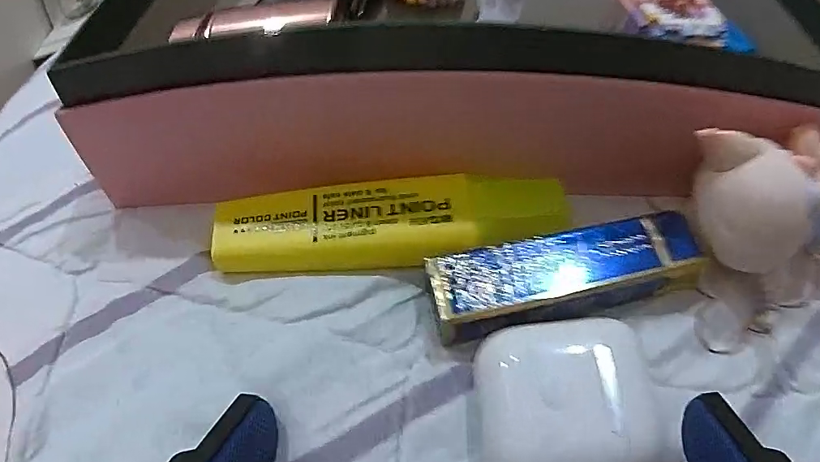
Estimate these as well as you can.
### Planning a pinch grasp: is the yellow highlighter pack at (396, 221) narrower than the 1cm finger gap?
No.

